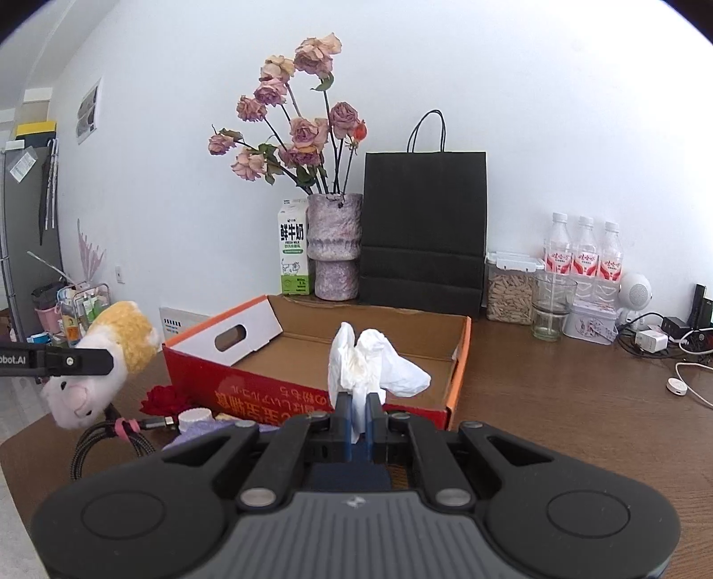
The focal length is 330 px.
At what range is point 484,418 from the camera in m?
0.334

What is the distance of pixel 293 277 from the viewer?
791 mm

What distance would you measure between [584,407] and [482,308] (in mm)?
360

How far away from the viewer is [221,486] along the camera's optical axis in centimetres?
6.1

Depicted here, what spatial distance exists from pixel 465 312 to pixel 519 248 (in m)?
0.198

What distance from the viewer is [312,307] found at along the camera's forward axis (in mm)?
514

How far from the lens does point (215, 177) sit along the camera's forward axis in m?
0.922

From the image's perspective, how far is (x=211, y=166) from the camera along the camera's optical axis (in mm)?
916

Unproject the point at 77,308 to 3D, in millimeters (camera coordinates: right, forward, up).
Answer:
(-1441, 1255, 68)

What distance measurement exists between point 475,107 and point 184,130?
3.142 ft

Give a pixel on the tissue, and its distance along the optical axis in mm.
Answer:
(369, 364), 156 mm

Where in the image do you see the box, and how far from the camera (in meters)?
(311,393), 0.273 meters

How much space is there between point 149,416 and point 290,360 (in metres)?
0.215

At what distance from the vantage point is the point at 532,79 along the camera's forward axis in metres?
0.496

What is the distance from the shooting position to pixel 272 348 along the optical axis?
50.9 centimetres

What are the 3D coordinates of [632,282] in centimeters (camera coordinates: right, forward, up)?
(56.6, 50.4, 8.2)

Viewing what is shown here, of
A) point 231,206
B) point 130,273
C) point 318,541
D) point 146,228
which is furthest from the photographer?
point 130,273

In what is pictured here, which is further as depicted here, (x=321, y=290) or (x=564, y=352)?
(x=321, y=290)

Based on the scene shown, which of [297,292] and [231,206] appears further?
[231,206]
